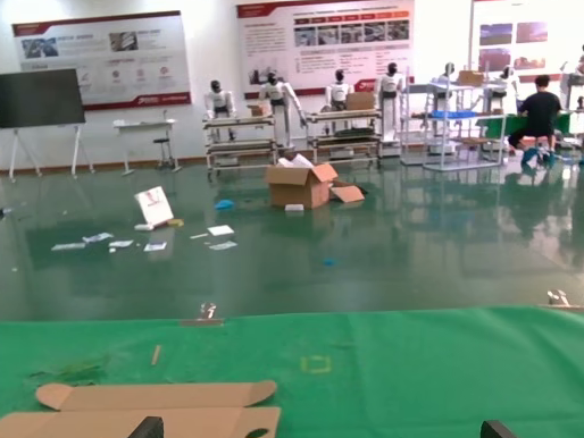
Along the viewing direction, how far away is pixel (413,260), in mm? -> It's roughly 3195 millimeters from the lens.
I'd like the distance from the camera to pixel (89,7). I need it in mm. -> It's 6349 millimeters away.
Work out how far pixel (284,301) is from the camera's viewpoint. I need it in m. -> 2.643 meters.
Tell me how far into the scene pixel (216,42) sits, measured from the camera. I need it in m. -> About 6.551 meters from the camera.
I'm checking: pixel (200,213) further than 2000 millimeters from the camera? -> yes
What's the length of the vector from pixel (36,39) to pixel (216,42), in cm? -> Around 253.1 centimeters, point to point.
